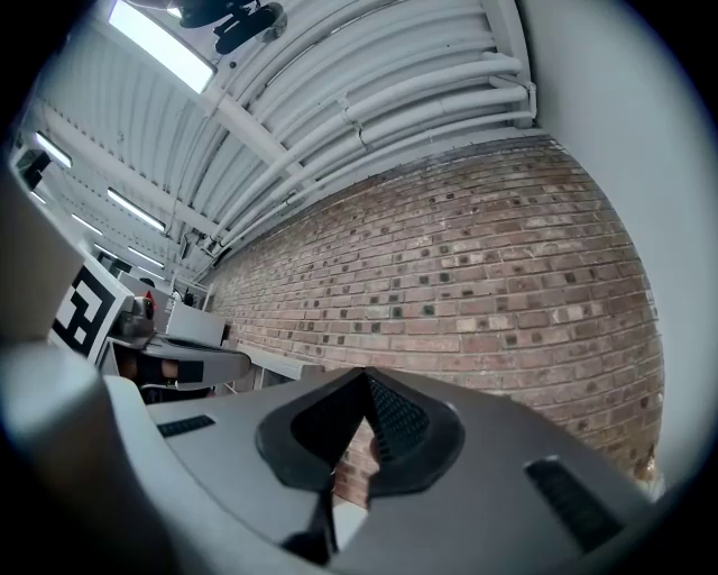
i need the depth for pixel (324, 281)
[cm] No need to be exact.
around 87 centimetres
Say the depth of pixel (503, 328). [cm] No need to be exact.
around 42 centimetres
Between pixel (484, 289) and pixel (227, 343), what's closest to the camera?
pixel (484, 289)
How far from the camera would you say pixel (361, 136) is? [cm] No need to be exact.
around 79 centimetres
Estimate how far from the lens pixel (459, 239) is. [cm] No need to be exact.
around 59 centimetres
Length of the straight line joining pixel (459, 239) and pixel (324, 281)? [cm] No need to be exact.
around 66 centimetres
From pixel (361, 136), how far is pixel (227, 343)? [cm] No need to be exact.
around 157 centimetres
